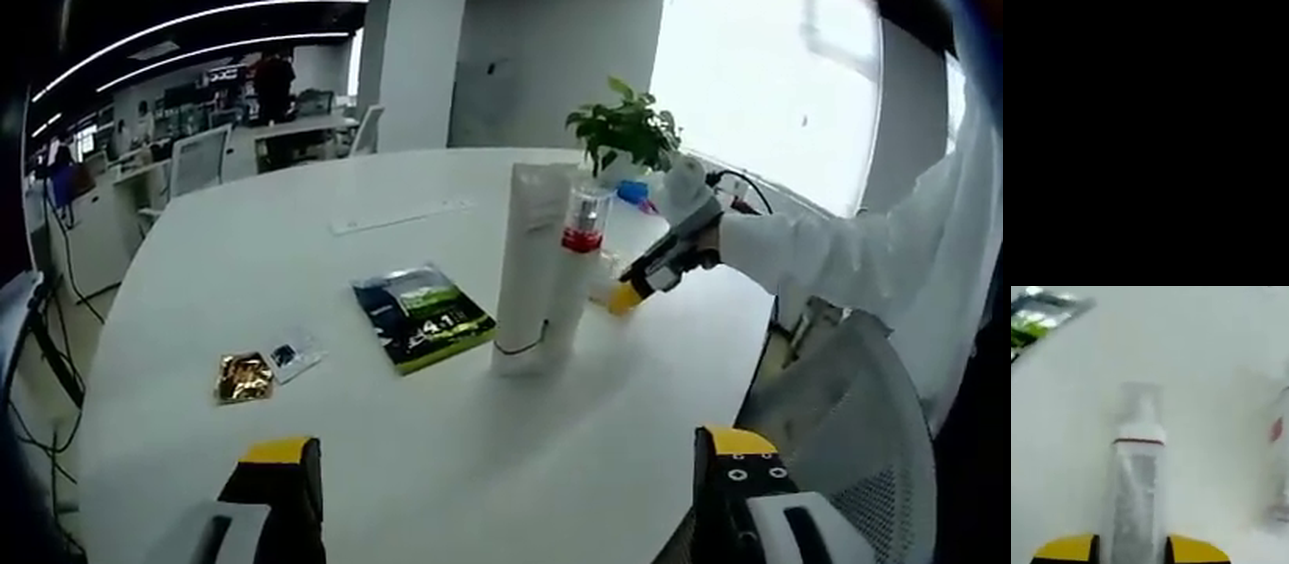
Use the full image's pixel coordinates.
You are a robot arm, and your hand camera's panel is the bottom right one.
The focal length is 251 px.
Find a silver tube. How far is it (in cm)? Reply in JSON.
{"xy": [1134, 516], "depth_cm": 10.1}
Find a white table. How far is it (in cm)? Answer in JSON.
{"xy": [1213, 303], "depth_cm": 25.8}
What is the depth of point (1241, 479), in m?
0.140
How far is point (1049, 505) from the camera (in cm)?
13.6
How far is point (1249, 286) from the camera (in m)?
0.293
